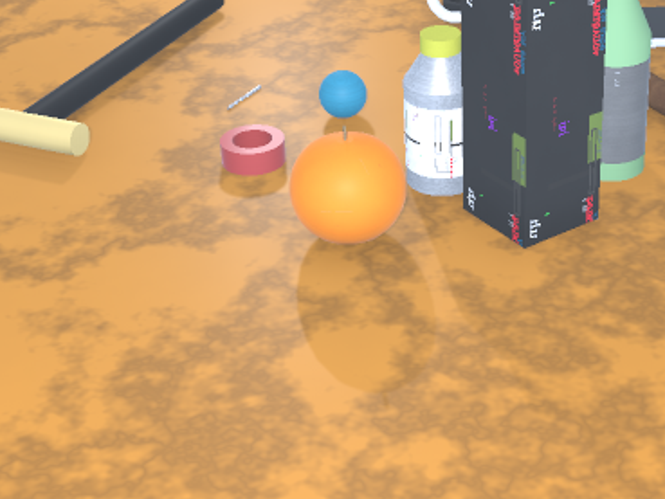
How far from the camera would you say the spot at (366,148) is? Give it in cm. No need to be exact. Answer: Roughly 102 centimetres.
Between the box at (532,83) and the ball at (343,94), how far is it? Give it in cm. No need to be exact. Answer: Roughly 26 centimetres.
Could you check if the ball at (343,94) is closer to the camera than 170 centimetres? Write 1 for yes and 0 for no. Answer: 1
What's the distance from my viewpoint to the box at (532,83)? Give it in cm. No need to be exact. Answer: Roughly 98 centimetres.
